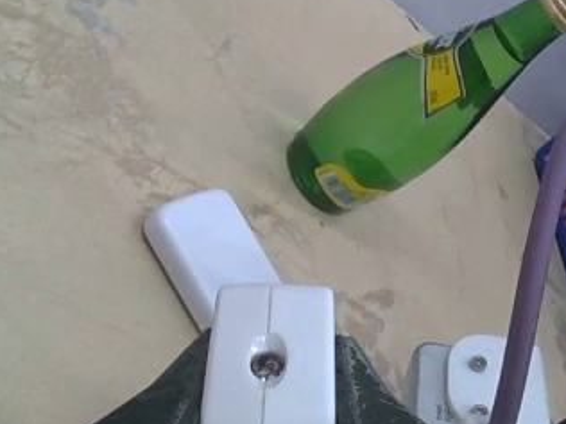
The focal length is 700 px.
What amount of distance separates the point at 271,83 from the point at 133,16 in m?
0.105

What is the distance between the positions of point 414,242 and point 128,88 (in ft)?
0.764

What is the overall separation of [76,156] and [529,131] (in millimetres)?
621

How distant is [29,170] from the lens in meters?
0.301

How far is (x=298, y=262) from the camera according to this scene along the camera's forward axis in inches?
15.54

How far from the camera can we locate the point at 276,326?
0.112 m

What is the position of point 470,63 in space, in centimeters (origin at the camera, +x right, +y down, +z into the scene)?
(9.7, -7.7, 36.1)

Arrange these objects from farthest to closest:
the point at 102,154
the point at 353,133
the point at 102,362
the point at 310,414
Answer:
the point at 353,133, the point at 102,154, the point at 102,362, the point at 310,414

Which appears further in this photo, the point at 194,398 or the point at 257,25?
the point at 257,25

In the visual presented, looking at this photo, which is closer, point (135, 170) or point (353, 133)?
point (135, 170)

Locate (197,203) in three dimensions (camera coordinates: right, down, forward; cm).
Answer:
(-4.0, -0.4, 33.6)

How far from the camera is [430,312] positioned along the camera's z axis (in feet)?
1.530

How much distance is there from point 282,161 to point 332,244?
0.195 feet

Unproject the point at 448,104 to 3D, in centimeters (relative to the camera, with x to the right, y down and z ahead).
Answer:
(8.8, -5.7, 36.9)

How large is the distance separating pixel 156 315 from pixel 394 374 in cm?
16.4

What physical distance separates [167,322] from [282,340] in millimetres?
209

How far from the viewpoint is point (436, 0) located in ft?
2.309

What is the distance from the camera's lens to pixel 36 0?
35.4 centimetres

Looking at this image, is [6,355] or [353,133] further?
[353,133]

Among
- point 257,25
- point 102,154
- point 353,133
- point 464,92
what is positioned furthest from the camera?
point 257,25

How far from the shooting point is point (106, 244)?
0.310 metres

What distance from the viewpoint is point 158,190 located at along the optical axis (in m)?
0.347

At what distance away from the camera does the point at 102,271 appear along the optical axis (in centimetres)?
30.2
